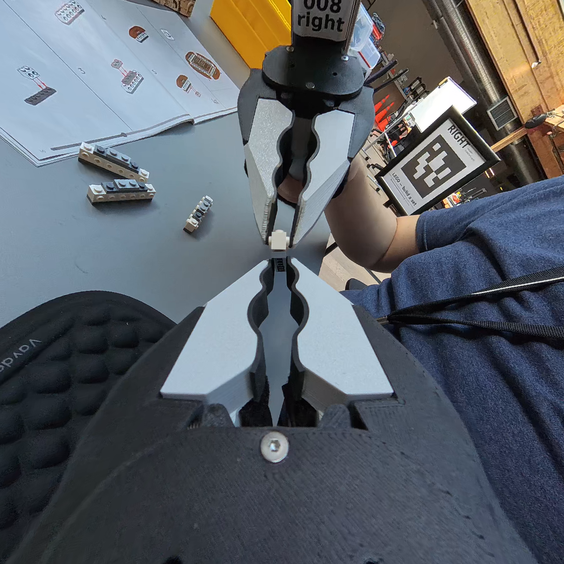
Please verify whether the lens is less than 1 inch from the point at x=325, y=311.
No

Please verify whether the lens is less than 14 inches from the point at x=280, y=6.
No

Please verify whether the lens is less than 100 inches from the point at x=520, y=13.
No

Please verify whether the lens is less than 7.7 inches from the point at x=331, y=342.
Yes

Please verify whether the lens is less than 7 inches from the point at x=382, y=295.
No

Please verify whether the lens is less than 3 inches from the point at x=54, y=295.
No

